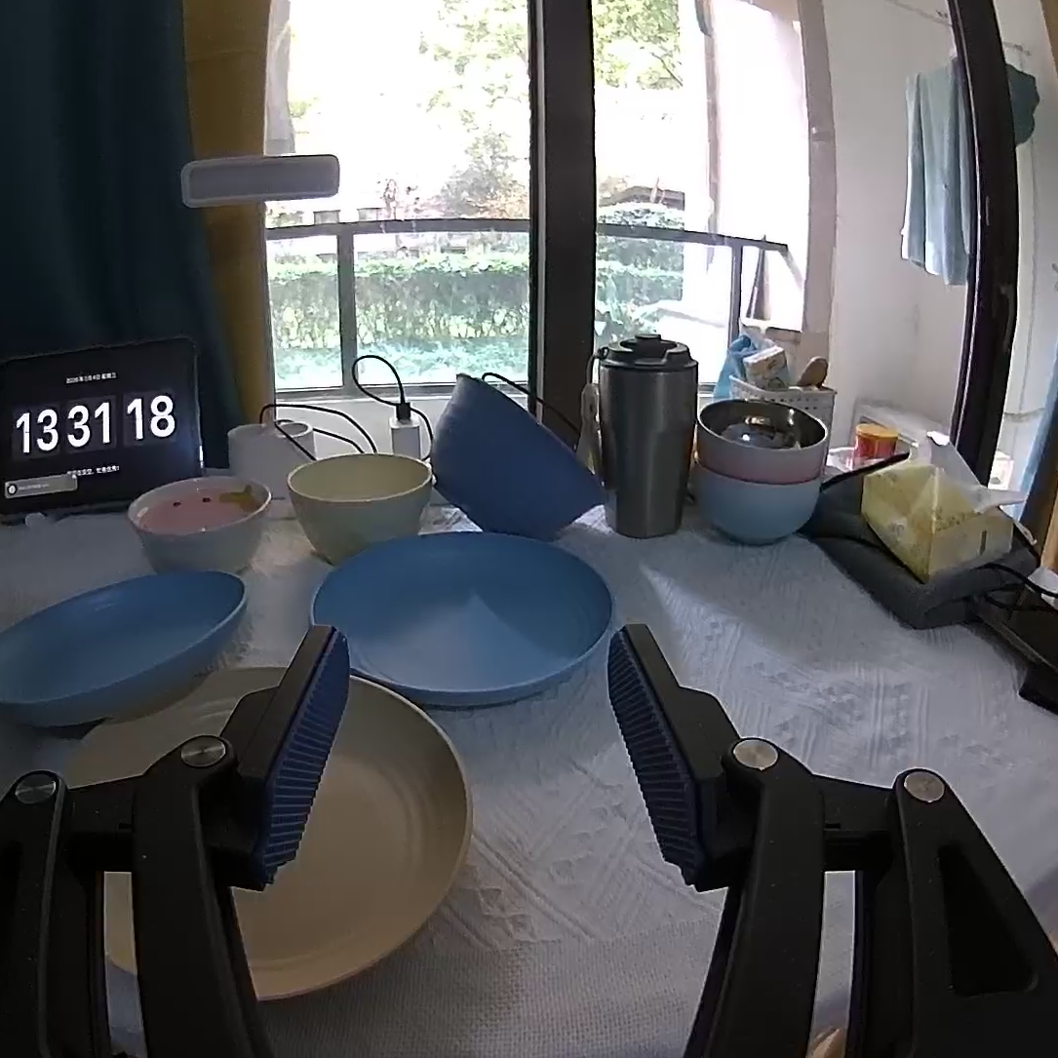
How far should the tablet clock located at 97,432 move left/right, up/down and forward/back, in the camera's frame, to reach where the steel tumbler located at 647,437 is?
Options: 542mm to the left / 14mm down / 58mm back | 542mm to the right / 14mm down / 58mm back
542mm to the right / 14mm down / 58mm back
left or right: which way must the blue plate located at 106,651 shift to be centred horizontally in the frame?
Options: right | left
right
I'm trying to figure out the layout here. Is the tissue pack on the left or the right of the steel tumbler in the photo?
Options: right | left
right
In screen terms, is the cream plate located at 375,833 up or down from the tipped dark blue bowl located at 516,456?
Options: down | up
down
Would you say the tipped dark blue bowl located at 516,456 is closer to the viewer than the cream plate located at 375,833, or farther from the viewer?
Options: closer | farther
farther
